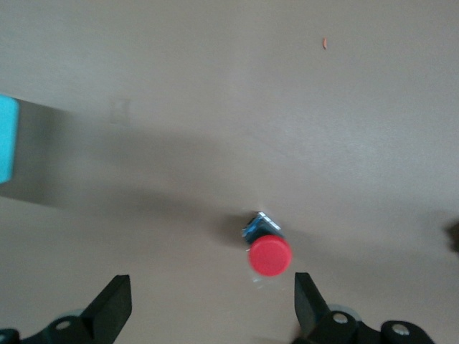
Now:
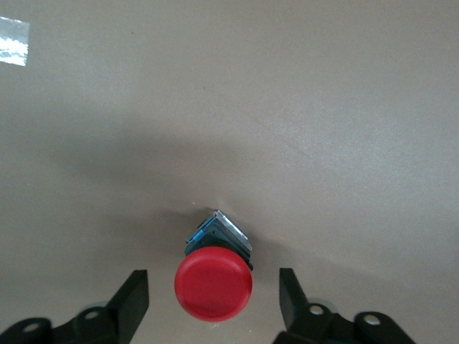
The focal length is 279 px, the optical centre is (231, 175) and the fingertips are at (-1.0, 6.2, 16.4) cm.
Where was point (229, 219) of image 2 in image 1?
[268, 217]
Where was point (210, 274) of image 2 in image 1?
[269, 250]
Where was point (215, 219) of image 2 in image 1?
[261, 218]
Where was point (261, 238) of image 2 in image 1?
[289, 228]
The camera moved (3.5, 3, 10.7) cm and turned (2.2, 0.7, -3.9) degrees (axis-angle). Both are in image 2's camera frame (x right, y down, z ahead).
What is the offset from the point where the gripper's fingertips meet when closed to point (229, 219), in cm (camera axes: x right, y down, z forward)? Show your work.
Match in image 1: (268, 217)
Lens distortion: small
Without the rotation = (268, 217) rotated by (-2.2, -0.7, 3.9) degrees = (261, 230)
Shift in x = 261 - 229 = 32 px
Pixels from centre = 261 - 231 = 30 px
Depth = (focal length * move right - pixels from centre * move ahead) / shift = (279 * 3.5 - 30 * 10.7) / 32 = (976.5 - 321) / 32 = 655.5 / 32 = 20.5 cm
Right of the camera = (x - centre x) * depth / focal length = (229 - 231) * 20.5 / 279 = -0.1 cm
Down from the camera = (y - centre y) * depth / focal length = (219 - 175) * 20.5 / 279 = 3.2 cm
From the fingertips = (right, down, depth) - fingertips = (-0.1, 3.2, 20.5) - (-1.0, 6.2, 16.4) = (0.9, -3.0, 4.1) cm
If I closed now, would that point be between the fingertips? no
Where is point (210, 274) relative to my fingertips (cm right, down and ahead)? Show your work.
Match in image 1: (269, 250)
Lens distortion: small
Without the rotation = (269, 250) rotated by (-2.2, -0.7, 3.9) degrees = (260, 264)
Shift in x = 260 - 210 = 50 px
Pixels from centre = 260 - 231 = 29 px
Depth = (focal length * move right - pixels from centre * move ahead) / shift = (279 * 3.5 - 29 * 10.7) / 50 = (976.5 - 310.3) / 50 = 666.2 / 50 = 13.3 cm
Right of the camera = (x - centre x) * depth / focal length = (210 - 231) * 13.3 / 279 = -1.0 cm
Down from the camera = (y - centre y) * depth / focal length = (274 - 175) * 13.3 / 279 = 4.7 cm
From the fingertips = (right, down, depth) - fingertips = (-1.0, 4.7, 13.3) - (-1.0, 6.2, 16.4) = (0.0, -1.5, -3.1) cm
If I closed now, would that point be between the fingertips? maybe
